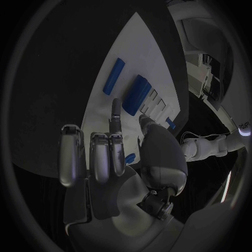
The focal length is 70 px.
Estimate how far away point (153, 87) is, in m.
0.154
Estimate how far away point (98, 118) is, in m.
0.141
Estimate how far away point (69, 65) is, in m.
0.071
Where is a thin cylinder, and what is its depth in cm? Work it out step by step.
Location: (113, 76)
Endpoints: (105, 93), (121, 59)
Span in the image = sqrt((121 - 105)^2 + (93 - 59)^2) = 38 px
Actual span ≈ 5.0 cm
Depth = focal length * actual span / span in the image = 70 * 5.0 / 38 = 9.2 cm
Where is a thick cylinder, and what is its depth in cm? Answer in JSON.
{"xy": [135, 94], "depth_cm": 11.9}
